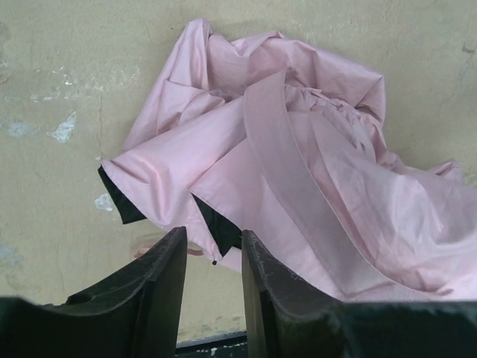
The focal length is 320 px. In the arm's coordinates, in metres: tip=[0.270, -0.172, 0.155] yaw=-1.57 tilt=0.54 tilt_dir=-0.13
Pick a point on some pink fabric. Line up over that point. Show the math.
Pink fabric: pixel (255, 137)
Going straight down, the gripper lands at: (210, 187)
Gap right in the image: about 0.025 m
Gap up in the image: about 0.037 m
Image right, in the arm's axes = (cos(yaw), sin(yaw)) = (cos(-1.57), sin(-1.57)) = (0.001, -1.000)
Image up, in the arm's axes = (-sin(yaw), cos(yaw)) = (1.000, 0.001)
Move = gap right * image right + gap up * image up = 0.025 * (0.001, -1.000) + 0.037 * (1.000, 0.001) = (0.037, -0.025) m
New position = tip + move = (0.270, -0.172) + (0.037, -0.025) = (0.307, -0.197) m
Distance to move = sqrt(0.037^2 + (-0.025)^2) = 0.045 m
Lined up before moving (within 0.02 m)? 0.045 >= 0.02, so no
